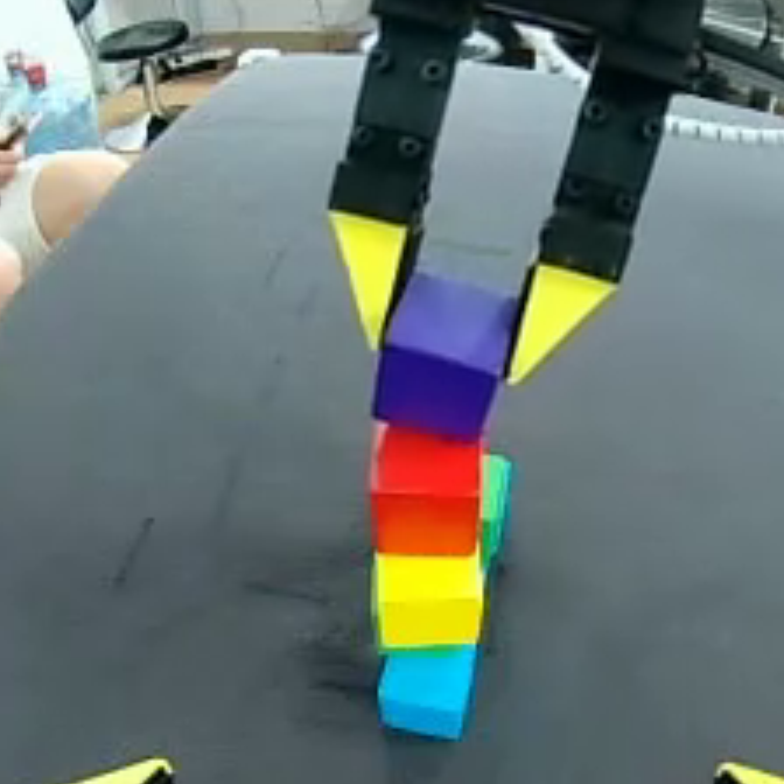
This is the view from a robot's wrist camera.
The yellow cube at pixel [425, 593] is the target; the vertical direction the purple cube at pixel [442, 365] needs to travel in the image is down.
The displacement taking the purple cube at pixel [442, 365] to the red cube at pixel [425, 481], expressed in the camera's left/right, up/down and forward/back, is 0.5cm left, 2.9cm down and 1.7cm forward.
